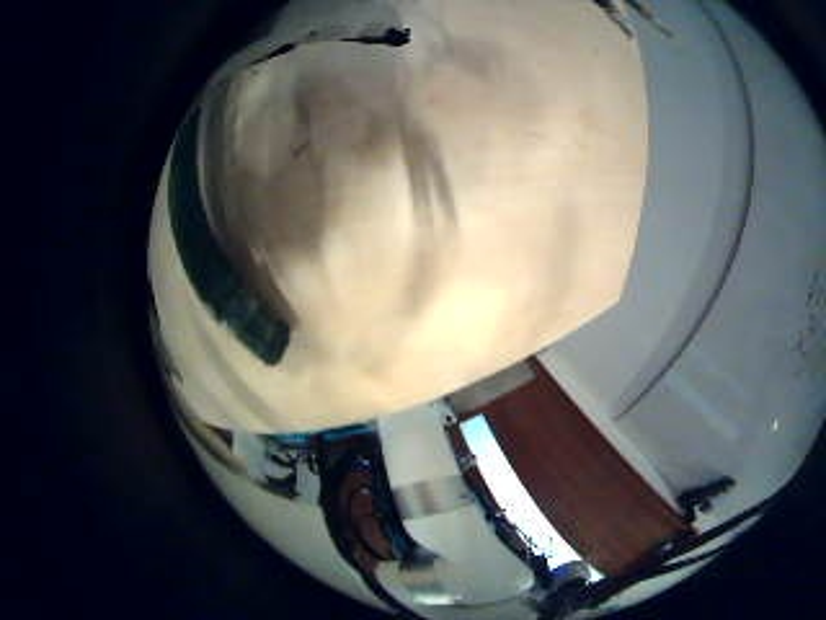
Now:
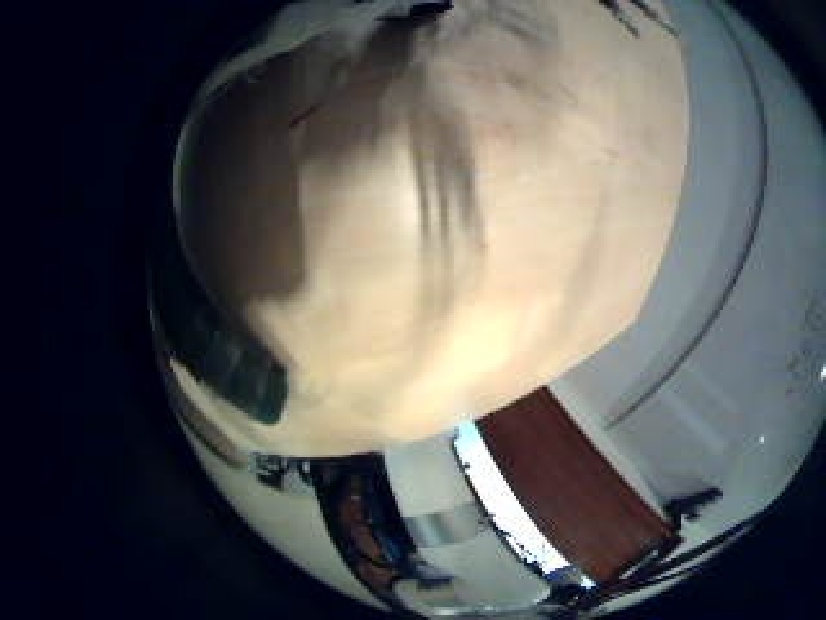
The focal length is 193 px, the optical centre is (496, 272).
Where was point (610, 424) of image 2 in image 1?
[618, 415]
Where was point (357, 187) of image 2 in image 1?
[339, 181]
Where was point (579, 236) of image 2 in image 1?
[514, 204]
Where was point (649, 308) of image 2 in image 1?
[647, 292]
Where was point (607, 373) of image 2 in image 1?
[612, 361]
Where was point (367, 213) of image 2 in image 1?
[346, 196]
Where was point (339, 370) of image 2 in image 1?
[330, 318]
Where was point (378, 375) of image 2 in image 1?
[359, 324]
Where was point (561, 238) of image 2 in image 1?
[495, 206]
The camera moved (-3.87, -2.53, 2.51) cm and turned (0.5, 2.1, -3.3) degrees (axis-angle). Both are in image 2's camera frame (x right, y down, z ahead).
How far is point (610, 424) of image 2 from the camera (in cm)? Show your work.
Same point in image 1: (618, 415)
Lens distortion: too large to triangulate
Depth ≈ 90.3 cm
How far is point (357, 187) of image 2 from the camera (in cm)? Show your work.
Same point in image 1: (339, 181)
Lens distortion: too large to triangulate
Depth ≈ 5.0 cm
